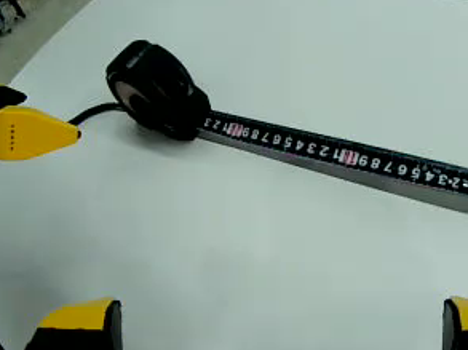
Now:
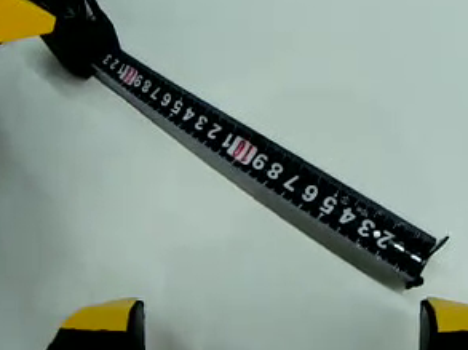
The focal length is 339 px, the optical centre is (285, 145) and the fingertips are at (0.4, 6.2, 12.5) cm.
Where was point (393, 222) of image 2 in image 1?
[457, 171]
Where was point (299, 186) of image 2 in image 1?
[393, 166]
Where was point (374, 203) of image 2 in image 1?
[442, 163]
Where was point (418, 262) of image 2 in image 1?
out of view
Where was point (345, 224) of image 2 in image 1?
[428, 180]
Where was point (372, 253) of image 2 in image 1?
[450, 190]
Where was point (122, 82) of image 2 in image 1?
[230, 136]
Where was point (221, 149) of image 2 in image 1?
[334, 160]
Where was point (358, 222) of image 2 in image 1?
[437, 177]
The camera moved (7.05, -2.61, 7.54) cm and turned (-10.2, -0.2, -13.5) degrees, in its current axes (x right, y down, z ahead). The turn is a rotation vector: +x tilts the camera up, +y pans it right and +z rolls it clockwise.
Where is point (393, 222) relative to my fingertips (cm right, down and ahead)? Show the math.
Same point in image 1: (457, 171)
Lens distortion: too large to triangulate
Estimated depth ≈ 14.1 cm
Right of the camera ≈ 4.8 cm
Down from the camera ≈ 3.4 cm
Offset = (right, down, depth) - fingertips = (4.8, 3.4, 14.1) - (0.4, 6.2, 12.5) = (4.4, -2.8, 1.6) cm
Between the fingers? no
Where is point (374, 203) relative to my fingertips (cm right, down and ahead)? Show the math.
Same point in image 1: (442, 163)
Lens distortion: too large to triangulate
Estimated depth ≈ 14.5 cm
Right of the camera ≈ 3.9 cm
Down from the camera ≈ 2.6 cm
Offset = (right, down, depth) - fingertips = (3.9, 2.6, 14.5) - (0.4, 6.2, 12.5) = (3.5, -3.6, 2.0) cm
Between the fingers? no
